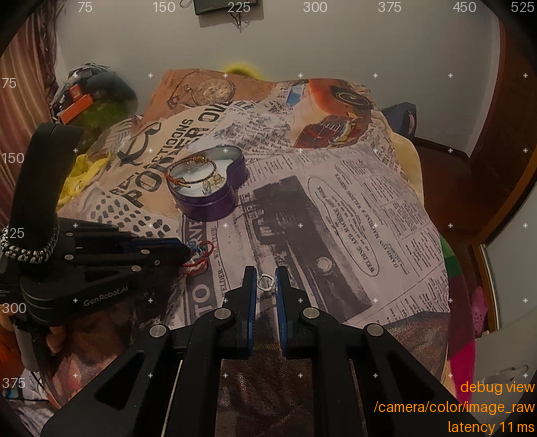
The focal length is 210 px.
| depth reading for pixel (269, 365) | 113 millimetres |
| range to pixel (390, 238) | 176 millimetres |
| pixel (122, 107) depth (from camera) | 1268 millimetres |
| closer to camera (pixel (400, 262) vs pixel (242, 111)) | pixel (400, 262) |
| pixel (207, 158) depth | 258 millimetres |
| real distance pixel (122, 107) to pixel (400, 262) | 1996 millimetres |
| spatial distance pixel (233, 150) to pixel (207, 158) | 37 millimetres |
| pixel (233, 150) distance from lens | 250 millimetres |
